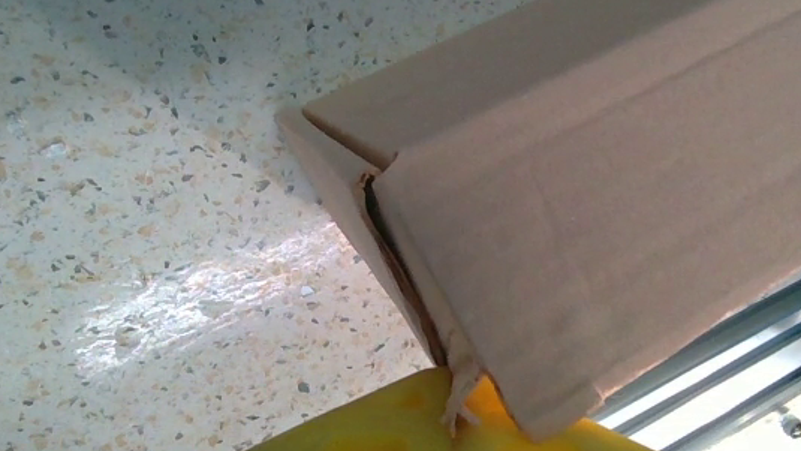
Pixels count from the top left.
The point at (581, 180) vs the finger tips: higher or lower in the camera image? higher
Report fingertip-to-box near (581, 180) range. 4.3 centimetres
